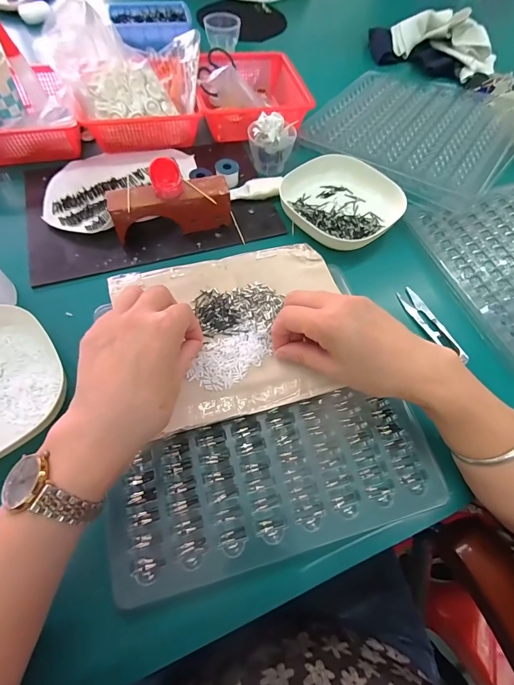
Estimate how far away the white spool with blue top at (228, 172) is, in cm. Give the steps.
Endpoints: (229, 159), (229, 189)
Real span ≈ 4.1 cm
Span in pixels = 189 − 159 = 30 px
Focal length ≈ 340 px
Depth = focal length × real span ÷ span in pixels = 340 × 4.1 ÷ 30 = 46.5 cm
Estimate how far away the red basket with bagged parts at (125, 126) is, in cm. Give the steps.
Endpoints: (75, 97), (196, 97)
Real span ≈ 17.0 cm
Span in pixels = 196 − 75 = 121 px
Depth = focal length × real span ÷ span in pixels = 340 × 17.0 ÷ 121 = 47.8 cm
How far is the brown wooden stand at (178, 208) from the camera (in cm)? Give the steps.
Endpoints: (111, 218), (230, 200)
Real span ≈ 14.1 cm
Span in pixels = √((230 − 111)² + (218 − 200)²) = 120 px
Depth = focal length × real span ÷ span in pixels = 340 × 14.1 ÷ 120 = 40.0 cm
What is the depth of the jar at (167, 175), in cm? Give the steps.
Endpoints: (165, 157), (165, 200)
Real span ≈ 4.6 cm
Span in pixels = 200 − 157 = 43 px
Depth = focal length × real span ÷ span in pixels = 340 × 4.6 ÷ 43 = 36.4 cm
